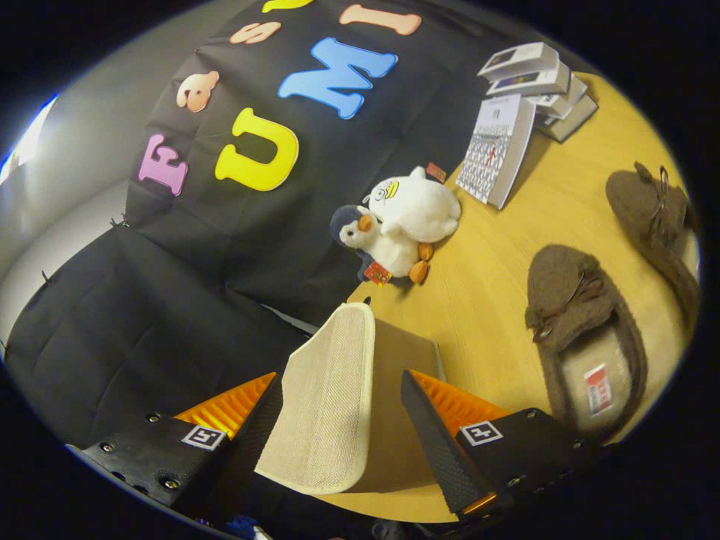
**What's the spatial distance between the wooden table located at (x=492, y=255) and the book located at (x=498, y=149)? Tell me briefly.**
Approximately 21.3 centimeters.

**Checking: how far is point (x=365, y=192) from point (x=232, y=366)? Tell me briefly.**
Somewhere around 91.4 centimeters.

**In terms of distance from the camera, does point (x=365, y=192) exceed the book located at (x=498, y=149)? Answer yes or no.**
Yes

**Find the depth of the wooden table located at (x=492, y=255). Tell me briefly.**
About 34.4 centimeters.

